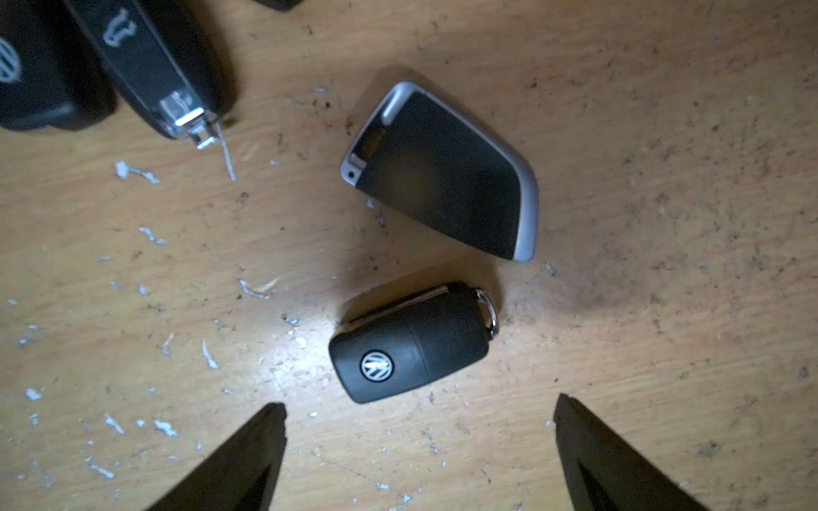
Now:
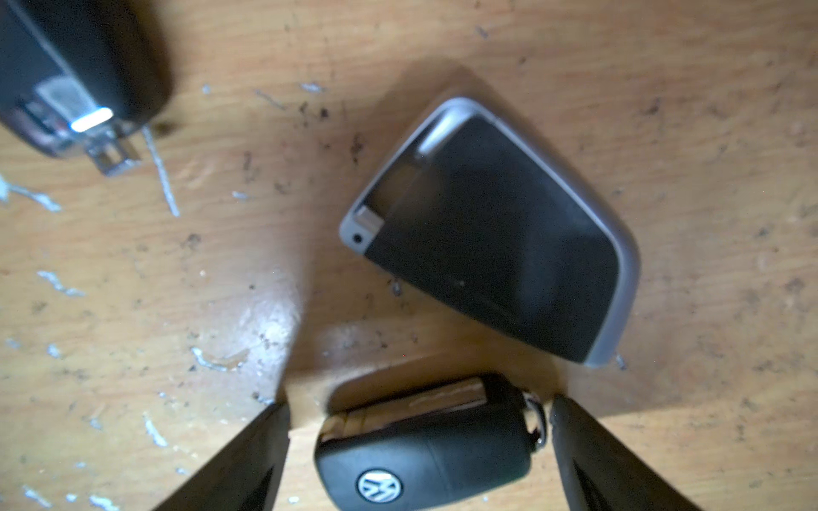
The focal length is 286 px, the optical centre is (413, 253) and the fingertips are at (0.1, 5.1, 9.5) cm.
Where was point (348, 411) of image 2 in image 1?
[352, 321]
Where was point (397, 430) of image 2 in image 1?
[387, 319]
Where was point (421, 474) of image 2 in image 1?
[405, 352]
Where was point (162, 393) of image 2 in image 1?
[216, 320]
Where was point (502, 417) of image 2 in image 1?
[460, 305]
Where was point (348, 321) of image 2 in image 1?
[349, 250]
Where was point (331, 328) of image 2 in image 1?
[337, 257]
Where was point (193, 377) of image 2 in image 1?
[239, 304]
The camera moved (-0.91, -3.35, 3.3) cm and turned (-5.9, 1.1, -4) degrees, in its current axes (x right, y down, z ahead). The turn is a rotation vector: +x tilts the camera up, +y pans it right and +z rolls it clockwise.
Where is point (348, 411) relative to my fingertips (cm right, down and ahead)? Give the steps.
Match in image 1: (352, 321)
Lens distortion: small
With the camera's turn undone = (352, 321) rotated by (5.9, -1.1, 4) degrees = (344, 286)
Parallax in y = 286 - 411 = -125 px
Pixels from centre = 286 - 253 = 33 px
Depth = (focal length × move down - pixels from centre × move ahead) / parallax = (286 × (-3.35) - 33 × 3.3) / (-125) = (-958.1 - 108.9) / (-125) = -1067 / (-125) = 8.5 cm
Right of the camera ≈ -2.0 cm
Down from the camera ≈ 4.4 cm
From the fingertips = (right, down, depth) - fingertips = (-2.0, 4.4, 8.5) - (0.1, 5.1, 9.5) = (-2.1, -0.7, -1.0) cm
Would closing now pinch that exact spot? maybe
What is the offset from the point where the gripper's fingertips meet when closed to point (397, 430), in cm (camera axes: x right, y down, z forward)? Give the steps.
Match in image 1: (387, 319)
Lens distortion: small
With the camera's turn undone = (387, 319) rotated by (5.9, -1.1, 4) degrees = (379, 287)
Parallax in y = 287 - 430 = -143 px
Pixels from centre = 287 - 253 = 34 px
Depth = (focal length × move down - pixels from centre × move ahead) / parallax = (286 × (-3.35) - 34 × 3.3) / (-143) = (-958.1 - 112.2) / (-143) = -1070.3 / (-143) = 7.5 cm
Right of the camera ≈ -0.4 cm
Down from the camera ≈ 4.3 cm
From the fingertips = (right, down, depth) - fingertips = (-0.4, 4.3, 7.5) - (0.1, 5.1, 9.5) = (-0.5, -0.8, -2.0) cm
Would closing now pinch that exact spot? maybe
